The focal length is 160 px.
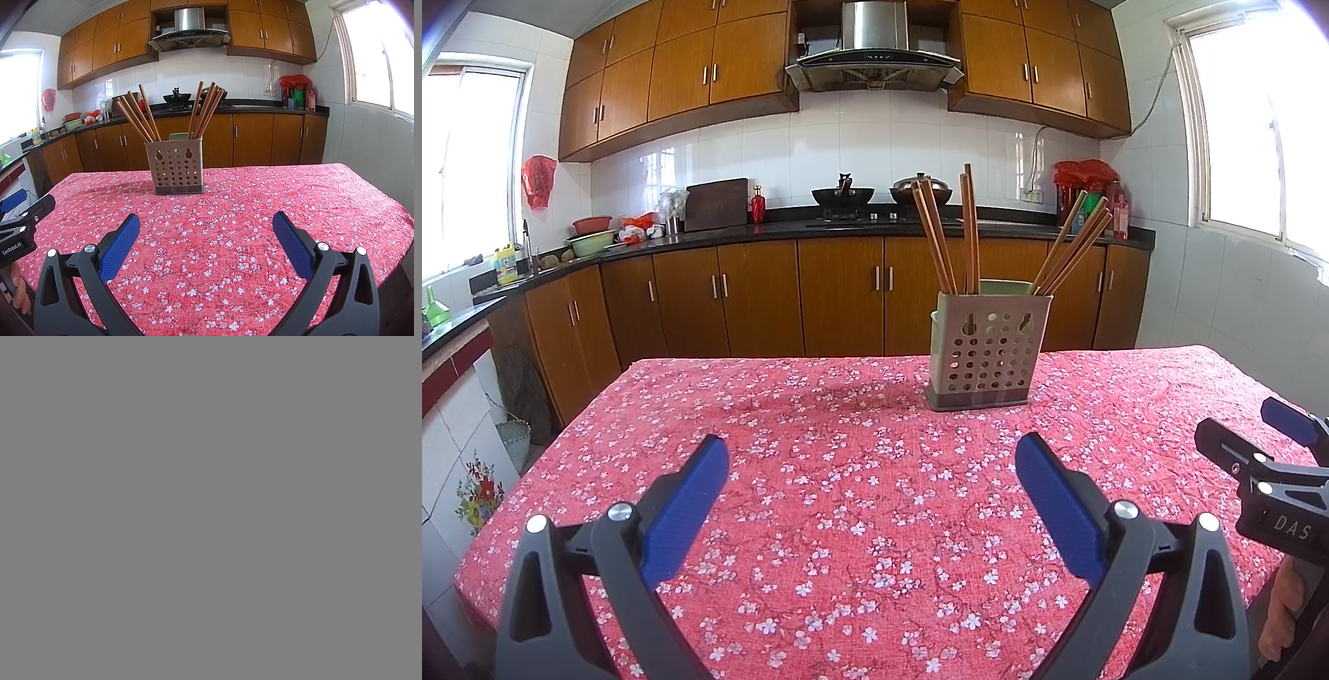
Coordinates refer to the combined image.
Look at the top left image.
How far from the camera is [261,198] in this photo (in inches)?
14.15

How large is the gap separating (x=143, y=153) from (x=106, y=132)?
49.4 centimetres

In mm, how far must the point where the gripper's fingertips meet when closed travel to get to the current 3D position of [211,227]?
168

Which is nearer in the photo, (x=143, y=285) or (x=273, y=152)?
(x=143, y=285)

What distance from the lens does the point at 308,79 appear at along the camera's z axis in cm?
151.3

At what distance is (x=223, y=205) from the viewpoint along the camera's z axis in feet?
1.124

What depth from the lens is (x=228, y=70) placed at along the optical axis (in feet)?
5.630

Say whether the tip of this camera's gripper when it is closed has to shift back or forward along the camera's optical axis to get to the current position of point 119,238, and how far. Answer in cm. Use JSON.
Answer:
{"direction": "back", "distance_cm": 5.2}

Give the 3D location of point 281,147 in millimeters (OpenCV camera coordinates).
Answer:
(779, -214, 1524)

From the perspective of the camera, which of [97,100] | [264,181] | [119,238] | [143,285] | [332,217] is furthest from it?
[97,100]

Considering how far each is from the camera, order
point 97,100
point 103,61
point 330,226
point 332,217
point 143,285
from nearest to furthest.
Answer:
point 143,285 → point 330,226 → point 332,217 → point 103,61 → point 97,100

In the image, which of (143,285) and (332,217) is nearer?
(143,285)

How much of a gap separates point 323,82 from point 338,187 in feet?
5.633

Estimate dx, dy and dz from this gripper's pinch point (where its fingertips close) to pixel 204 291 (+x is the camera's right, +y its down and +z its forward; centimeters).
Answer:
(-0.4, 12.6, 3.6)

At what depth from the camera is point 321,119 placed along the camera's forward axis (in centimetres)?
138.1

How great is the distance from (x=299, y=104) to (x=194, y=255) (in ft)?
6.681

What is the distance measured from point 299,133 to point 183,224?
1.619 meters

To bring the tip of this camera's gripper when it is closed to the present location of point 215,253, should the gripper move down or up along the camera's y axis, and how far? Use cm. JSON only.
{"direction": "down", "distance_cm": 9.7}

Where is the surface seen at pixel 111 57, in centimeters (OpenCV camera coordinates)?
(-111.0, -128.3, 127.4)

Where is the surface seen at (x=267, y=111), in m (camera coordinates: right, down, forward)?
(0.577, -0.543, 1.380)

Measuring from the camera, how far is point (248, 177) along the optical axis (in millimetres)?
456

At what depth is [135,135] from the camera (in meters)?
1.464

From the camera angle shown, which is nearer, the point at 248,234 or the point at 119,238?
the point at 119,238

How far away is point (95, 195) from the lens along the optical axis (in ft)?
1.244

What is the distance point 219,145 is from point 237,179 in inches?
43.42

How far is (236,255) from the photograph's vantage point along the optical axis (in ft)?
0.720

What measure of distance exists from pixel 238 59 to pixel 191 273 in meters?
2.145
